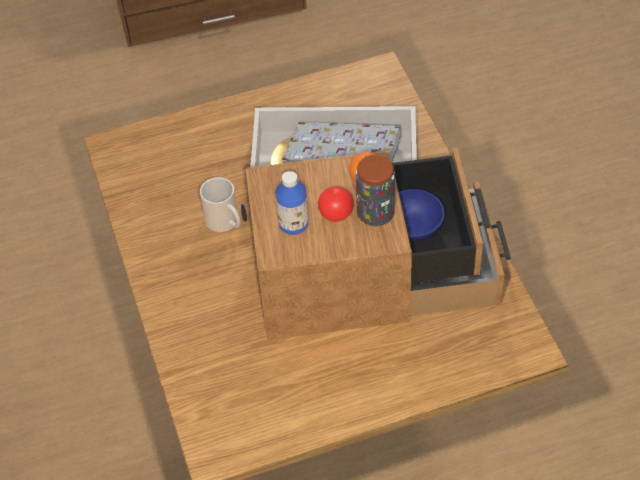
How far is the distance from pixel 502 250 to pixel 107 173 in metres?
0.947

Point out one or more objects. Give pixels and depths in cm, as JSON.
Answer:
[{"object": "mug", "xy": [219, 205], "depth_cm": 283.8}, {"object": "jar", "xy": [375, 190], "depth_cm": 249.5}]

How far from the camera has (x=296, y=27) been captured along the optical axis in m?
4.437

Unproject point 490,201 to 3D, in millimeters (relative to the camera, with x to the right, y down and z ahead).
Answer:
(523, -118, 3924)

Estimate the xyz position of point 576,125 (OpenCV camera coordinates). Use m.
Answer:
(0.823, -0.367, 4.103)

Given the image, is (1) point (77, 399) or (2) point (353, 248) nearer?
(2) point (353, 248)

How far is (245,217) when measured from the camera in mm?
2922

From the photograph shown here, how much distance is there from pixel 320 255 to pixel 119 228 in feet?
1.966

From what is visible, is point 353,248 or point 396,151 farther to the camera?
point 396,151

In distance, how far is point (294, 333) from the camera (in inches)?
107.02

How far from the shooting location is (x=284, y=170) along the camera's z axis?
2693 mm

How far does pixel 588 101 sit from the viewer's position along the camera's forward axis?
4.166 m

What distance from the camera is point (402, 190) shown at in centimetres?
279.6

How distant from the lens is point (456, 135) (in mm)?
4097

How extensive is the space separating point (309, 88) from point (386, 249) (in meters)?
0.759

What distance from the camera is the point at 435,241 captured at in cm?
270.8

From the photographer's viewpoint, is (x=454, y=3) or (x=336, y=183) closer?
(x=336, y=183)

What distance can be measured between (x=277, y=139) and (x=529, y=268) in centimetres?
104.5
